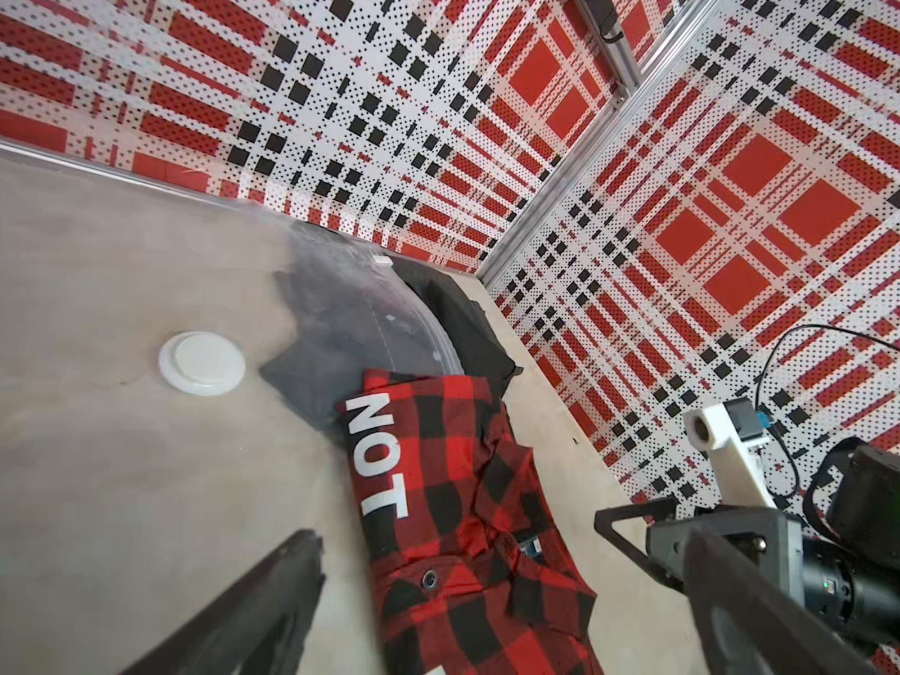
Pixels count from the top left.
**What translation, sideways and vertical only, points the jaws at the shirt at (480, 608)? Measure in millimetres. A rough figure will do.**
14 left, 228 down

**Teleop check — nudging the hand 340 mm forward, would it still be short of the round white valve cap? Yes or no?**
No

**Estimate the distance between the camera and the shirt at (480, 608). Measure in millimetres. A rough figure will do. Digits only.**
298

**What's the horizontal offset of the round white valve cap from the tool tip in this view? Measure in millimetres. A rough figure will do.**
234 left

